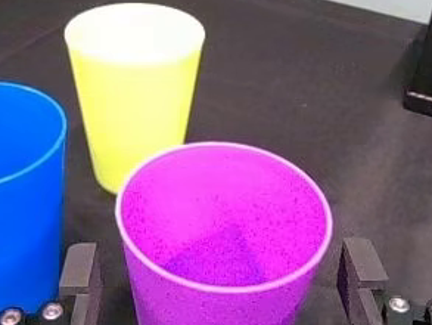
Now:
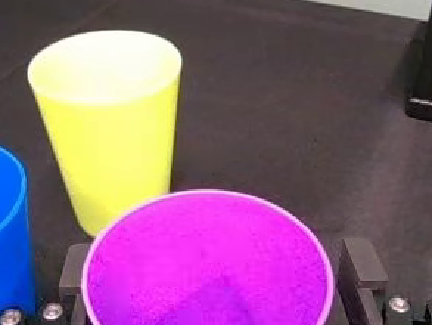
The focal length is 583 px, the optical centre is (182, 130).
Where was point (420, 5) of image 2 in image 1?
[423, 9]
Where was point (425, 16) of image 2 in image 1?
[426, 20]
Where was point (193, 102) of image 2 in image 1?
[205, 81]
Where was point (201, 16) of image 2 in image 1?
[216, 4]
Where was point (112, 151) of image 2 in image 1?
[137, 109]
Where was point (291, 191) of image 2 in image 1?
hidden
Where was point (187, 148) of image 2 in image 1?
[198, 121]
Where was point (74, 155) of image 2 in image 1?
[101, 111]
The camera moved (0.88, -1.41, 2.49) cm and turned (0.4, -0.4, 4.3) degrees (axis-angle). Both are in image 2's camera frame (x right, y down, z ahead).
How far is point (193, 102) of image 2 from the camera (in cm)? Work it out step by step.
Same point in image 1: (205, 81)
Lens distortion: small
Without the rotation = (205, 81) rotated by (-0.4, 0.4, -4.3) degrees = (205, 83)
Disparity in y = 83 - 102 = -19 px
Pixels from centre = 83 - 130 = -47 px
Depth = (focal length * move down - pixels from centre * move ahead) / disparity = (583 * (-1.41) - (-47) * 2.49) / (-19) = (-822.03 - (-117.03)) / (-19) = -705 / (-19) = 37.1 cm
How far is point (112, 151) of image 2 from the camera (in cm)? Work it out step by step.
Same point in image 1: (137, 109)
Lens distortion: small
Without the rotation = (137, 109) rotated by (-0.4, 0.4, -4.3) degrees = (140, 116)
Disparity in y = 116 - 151 = -35 px
Pixels from centre = 116 - 130 = -14 px
Depth = (focal length * move down - pixels from centre * move ahead) / disparity = (583 * (-1.41) - (-14) * 2.49) / (-35) = (-822.03 - (-34.86)) / (-35) = -787.17 / (-35) = 22.5 cm
